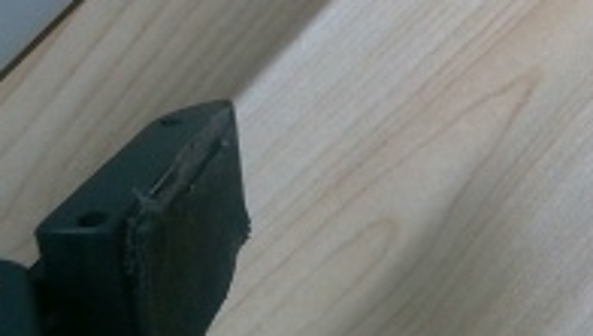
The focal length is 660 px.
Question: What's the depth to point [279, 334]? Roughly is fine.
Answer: Somewhere near 0.15 m.

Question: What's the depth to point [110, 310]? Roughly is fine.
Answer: Somewhere near 0.08 m.

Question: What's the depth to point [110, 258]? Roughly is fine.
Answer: Somewhere near 0.07 m.

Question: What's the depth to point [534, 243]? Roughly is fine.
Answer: Somewhere near 0.15 m.

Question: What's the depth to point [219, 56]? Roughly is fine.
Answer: Somewhere near 0.16 m.

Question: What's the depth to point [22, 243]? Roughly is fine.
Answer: Somewhere near 0.16 m.

